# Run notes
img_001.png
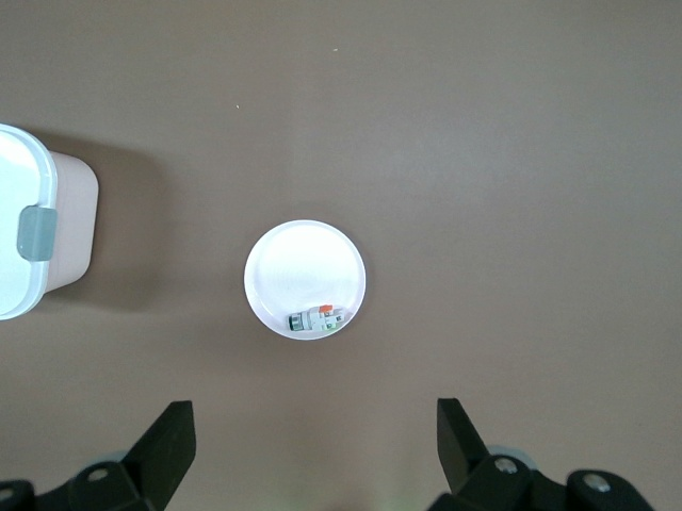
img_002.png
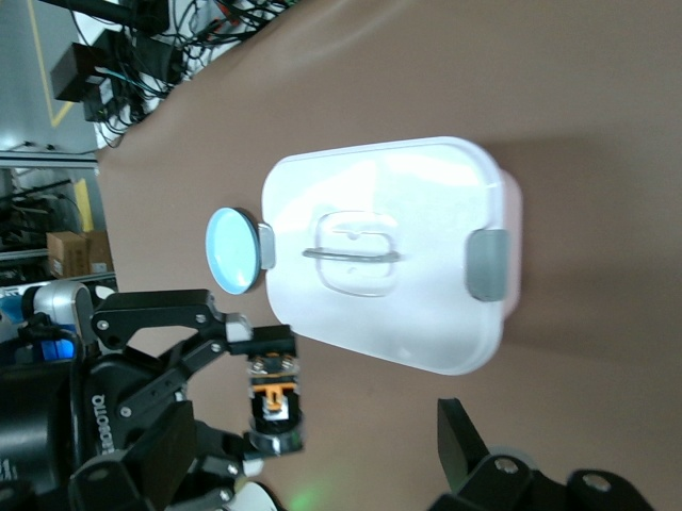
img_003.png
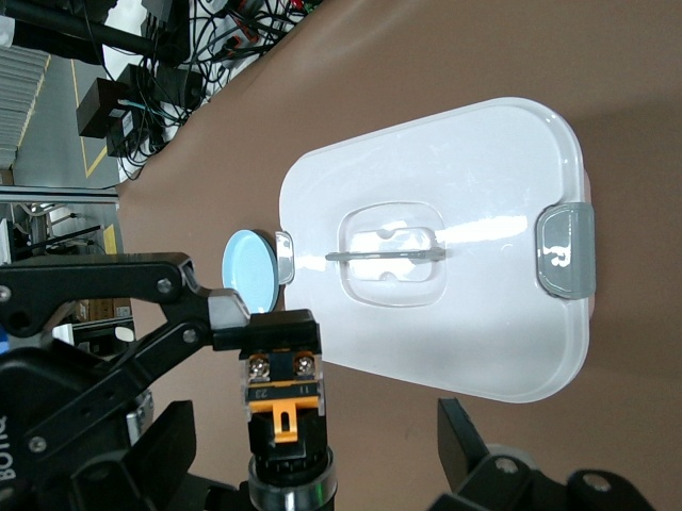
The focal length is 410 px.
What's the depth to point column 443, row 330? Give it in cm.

35.6

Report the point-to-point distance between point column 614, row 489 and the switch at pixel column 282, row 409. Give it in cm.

9.2

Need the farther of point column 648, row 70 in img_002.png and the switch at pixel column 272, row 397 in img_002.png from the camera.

point column 648, row 70 in img_002.png

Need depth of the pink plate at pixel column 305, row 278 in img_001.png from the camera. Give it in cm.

63.9

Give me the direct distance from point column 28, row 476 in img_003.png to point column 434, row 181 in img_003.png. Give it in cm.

31.3

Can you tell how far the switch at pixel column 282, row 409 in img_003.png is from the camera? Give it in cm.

13.5

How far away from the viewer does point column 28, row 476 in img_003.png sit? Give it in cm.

13.0

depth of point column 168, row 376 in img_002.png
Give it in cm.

21.1

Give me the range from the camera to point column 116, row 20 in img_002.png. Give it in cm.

95.7

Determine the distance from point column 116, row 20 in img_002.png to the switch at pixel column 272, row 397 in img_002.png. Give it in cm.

108.6

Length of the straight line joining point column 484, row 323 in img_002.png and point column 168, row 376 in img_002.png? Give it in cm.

27.7

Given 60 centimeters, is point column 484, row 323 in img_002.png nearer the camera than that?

yep

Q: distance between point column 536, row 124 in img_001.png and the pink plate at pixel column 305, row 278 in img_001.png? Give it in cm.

41.7

